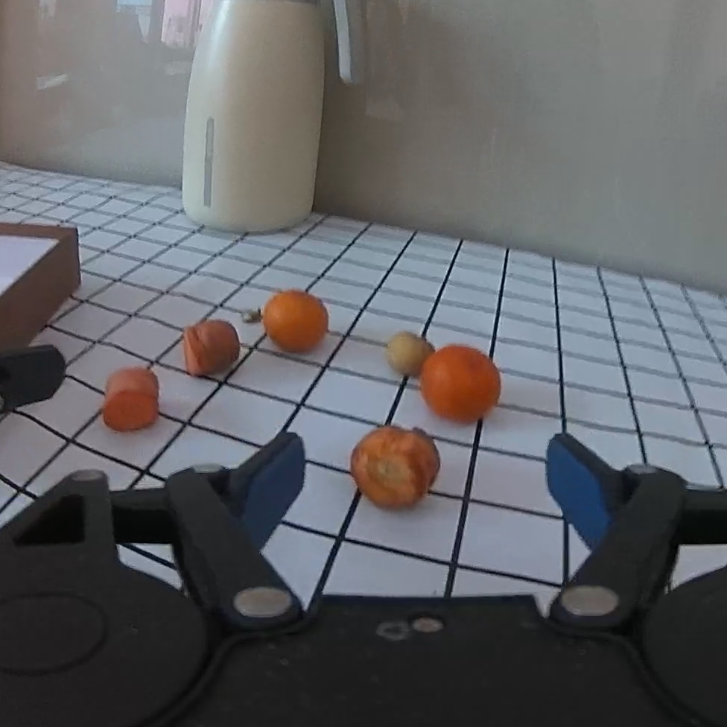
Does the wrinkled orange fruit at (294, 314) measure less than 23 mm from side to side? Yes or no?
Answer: No.
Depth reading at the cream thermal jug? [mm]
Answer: 445
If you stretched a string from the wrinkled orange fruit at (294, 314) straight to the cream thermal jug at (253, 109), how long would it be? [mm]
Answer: 229
